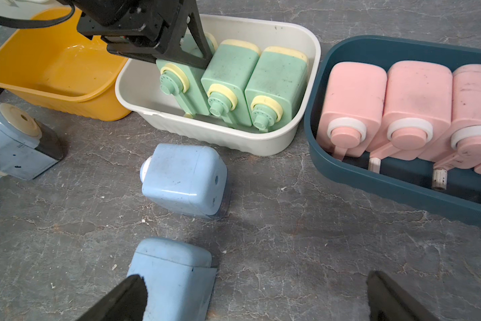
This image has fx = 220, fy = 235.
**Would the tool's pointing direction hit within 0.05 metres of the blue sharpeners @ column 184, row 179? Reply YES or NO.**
NO

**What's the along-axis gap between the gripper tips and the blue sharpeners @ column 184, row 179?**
In the gripper's forward direction, the gap from the tips to the blue sharpeners @ column 184, row 179 measures 11.4 centimetres.

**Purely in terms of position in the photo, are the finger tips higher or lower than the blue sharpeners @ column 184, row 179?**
In the photo, the finger tips appear lower than the blue sharpeners @ column 184, row 179.

